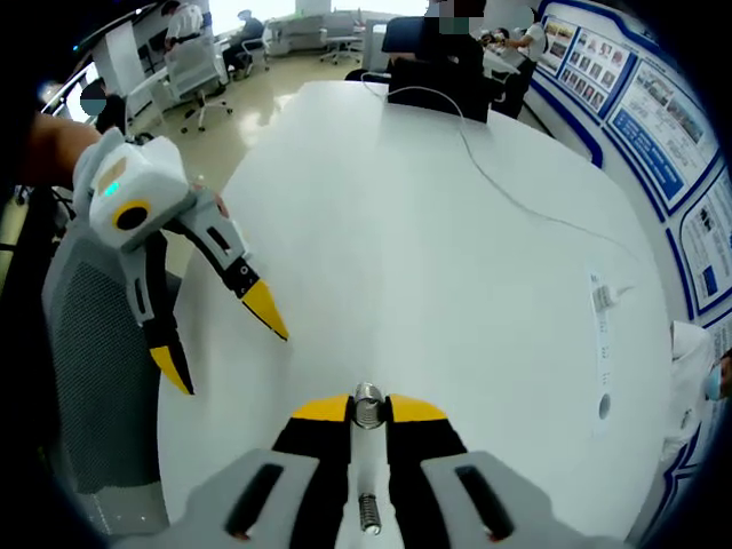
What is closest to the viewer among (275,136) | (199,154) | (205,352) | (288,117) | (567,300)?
(205,352)

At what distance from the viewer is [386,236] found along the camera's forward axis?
10.47 inches

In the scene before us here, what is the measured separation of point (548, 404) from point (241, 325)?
35.5 centimetres

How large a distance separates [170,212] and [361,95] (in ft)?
1.574

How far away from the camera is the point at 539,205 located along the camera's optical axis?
32.1 centimetres

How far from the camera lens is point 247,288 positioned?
0.509 ft

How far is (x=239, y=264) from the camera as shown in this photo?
0.504ft

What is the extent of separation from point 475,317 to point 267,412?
0.228 meters

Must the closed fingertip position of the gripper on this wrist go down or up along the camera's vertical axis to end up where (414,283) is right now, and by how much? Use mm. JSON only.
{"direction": "up", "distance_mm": 61}

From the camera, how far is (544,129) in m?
2.002

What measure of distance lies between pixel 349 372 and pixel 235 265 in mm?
133

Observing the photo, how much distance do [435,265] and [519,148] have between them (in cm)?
39.9

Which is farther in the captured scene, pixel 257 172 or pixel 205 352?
pixel 257 172

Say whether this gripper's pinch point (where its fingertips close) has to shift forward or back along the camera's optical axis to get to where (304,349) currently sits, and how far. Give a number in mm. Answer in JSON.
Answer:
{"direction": "forward", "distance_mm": 86}

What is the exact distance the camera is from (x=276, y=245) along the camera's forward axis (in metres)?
0.251

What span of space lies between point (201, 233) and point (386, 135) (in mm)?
327

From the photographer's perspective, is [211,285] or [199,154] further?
[199,154]

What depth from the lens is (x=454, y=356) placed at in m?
0.219

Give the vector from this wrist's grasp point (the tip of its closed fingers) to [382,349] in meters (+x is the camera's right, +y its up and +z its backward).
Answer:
(0.007, -0.001, -0.092)

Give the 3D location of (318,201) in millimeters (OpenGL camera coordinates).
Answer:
(-63, 98, -279)

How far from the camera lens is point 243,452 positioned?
16.4 centimetres

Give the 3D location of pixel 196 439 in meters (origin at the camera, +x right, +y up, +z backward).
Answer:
(-0.180, -0.163, -0.159)

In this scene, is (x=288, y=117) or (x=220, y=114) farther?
(x=220, y=114)

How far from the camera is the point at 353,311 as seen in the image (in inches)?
9.04

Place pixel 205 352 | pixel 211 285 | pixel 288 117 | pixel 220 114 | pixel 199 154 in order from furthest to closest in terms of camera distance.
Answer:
pixel 220 114 > pixel 199 154 > pixel 288 117 > pixel 211 285 > pixel 205 352

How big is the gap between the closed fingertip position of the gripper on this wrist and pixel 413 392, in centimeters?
9.5

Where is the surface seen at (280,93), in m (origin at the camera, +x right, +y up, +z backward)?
(-0.916, 1.934, -1.781)
